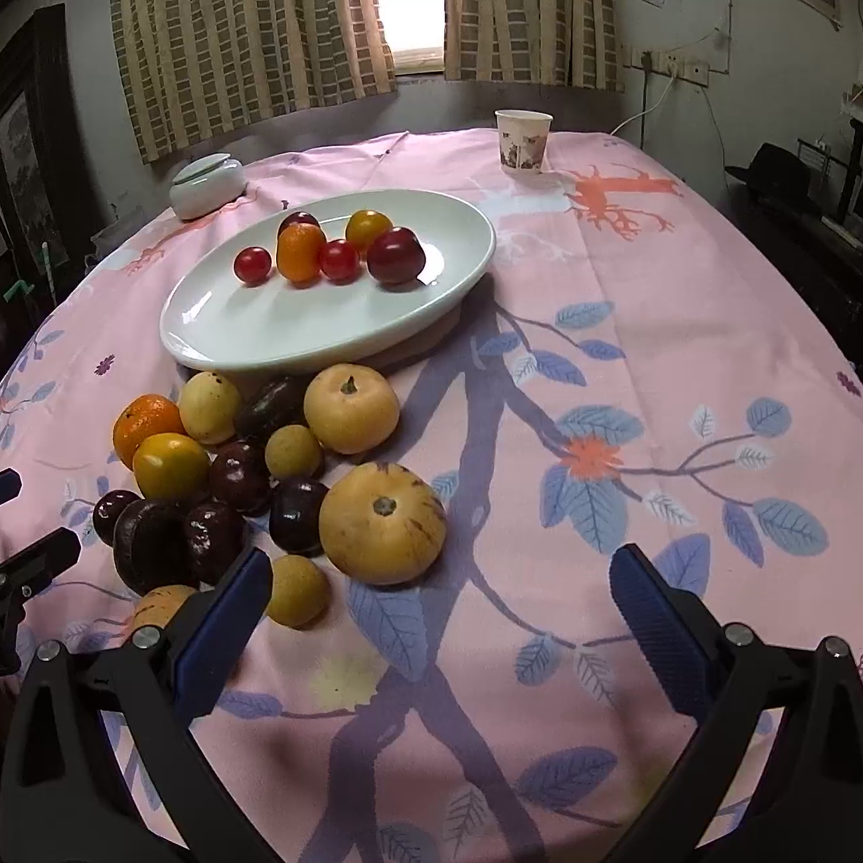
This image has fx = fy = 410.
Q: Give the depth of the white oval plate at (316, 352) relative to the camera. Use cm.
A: 19.0 cm
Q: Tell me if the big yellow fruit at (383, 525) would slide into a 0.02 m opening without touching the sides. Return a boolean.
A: False
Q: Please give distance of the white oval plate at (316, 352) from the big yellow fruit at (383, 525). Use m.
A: 0.098 m
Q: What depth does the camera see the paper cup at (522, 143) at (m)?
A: 0.403 m
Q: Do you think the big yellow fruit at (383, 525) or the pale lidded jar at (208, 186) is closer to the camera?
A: The big yellow fruit
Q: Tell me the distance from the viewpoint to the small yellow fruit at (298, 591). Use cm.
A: 13.3 cm
